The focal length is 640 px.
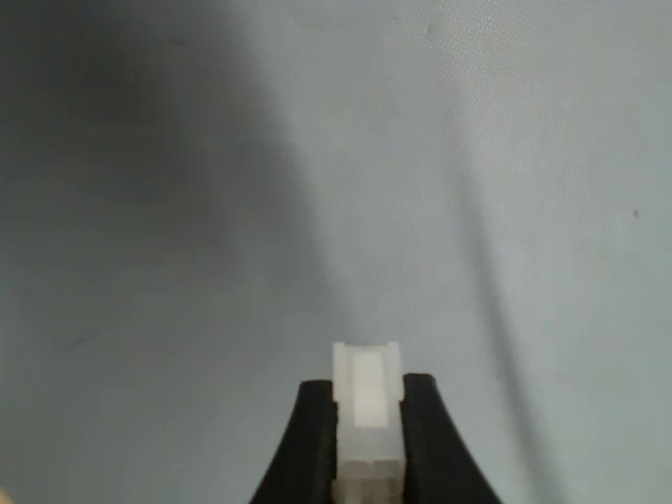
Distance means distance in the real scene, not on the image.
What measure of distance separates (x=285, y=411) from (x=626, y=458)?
0.109 m

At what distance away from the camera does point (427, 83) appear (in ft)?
0.464

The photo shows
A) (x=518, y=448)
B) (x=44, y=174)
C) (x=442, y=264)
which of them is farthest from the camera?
(x=518, y=448)

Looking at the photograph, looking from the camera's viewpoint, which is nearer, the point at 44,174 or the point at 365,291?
the point at 44,174

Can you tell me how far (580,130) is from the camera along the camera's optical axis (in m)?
0.150

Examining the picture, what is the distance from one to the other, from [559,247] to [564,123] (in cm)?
3.3

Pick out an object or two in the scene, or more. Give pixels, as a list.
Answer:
- white terminal [366, 386]

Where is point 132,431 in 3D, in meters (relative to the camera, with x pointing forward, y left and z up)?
(0.177, 0.056, -0.050)

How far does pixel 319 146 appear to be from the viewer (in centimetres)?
14.6

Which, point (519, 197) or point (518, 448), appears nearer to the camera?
point (519, 197)

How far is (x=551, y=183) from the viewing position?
0.511 ft

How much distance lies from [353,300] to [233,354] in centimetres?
3.5

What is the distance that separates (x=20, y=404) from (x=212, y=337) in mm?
54

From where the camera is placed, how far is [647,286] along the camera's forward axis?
0.567ft

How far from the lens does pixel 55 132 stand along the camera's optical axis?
13.8 centimetres

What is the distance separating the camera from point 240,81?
137 mm

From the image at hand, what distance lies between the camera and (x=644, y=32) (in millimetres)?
141

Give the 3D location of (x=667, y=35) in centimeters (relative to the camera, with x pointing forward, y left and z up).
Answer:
(14.2, -7.3, 4.8)
